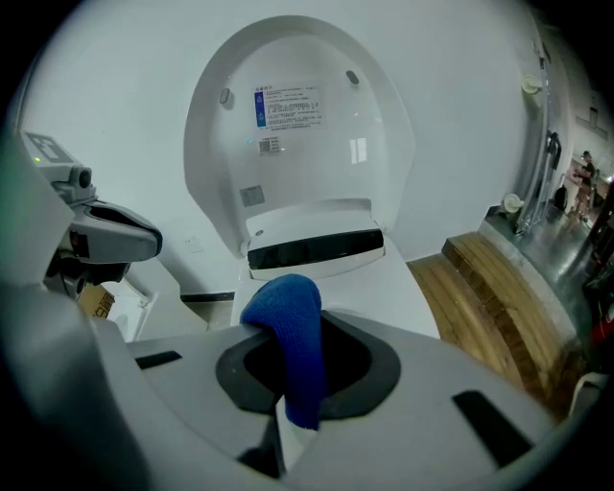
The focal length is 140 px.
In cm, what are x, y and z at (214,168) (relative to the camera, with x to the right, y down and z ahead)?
(-20.6, -15.9, 26.0)

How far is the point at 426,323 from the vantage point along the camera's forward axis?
0.198 meters

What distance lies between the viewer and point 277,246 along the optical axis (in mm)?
302

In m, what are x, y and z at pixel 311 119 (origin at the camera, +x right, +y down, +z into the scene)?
(0.003, -0.253, 0.246)

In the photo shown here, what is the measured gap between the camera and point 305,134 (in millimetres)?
261

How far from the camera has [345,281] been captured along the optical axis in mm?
292

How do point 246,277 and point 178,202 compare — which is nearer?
point 246,277

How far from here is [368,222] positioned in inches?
13.10

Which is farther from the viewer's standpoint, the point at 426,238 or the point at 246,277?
the point at 426,238

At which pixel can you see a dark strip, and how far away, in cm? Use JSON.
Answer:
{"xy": [312, 250], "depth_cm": 29.4}

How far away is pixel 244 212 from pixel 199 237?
36.1 centimetres

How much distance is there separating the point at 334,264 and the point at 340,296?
0.068 metres

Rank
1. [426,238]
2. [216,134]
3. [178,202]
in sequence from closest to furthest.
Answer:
[216,134] → [178,202] → [426,238]

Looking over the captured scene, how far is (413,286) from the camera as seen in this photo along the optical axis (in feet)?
0.829

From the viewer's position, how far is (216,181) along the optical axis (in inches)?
10.70

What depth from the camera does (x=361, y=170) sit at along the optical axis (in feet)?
0.975

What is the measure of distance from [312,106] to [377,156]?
178mm

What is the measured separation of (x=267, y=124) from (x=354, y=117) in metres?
0.184
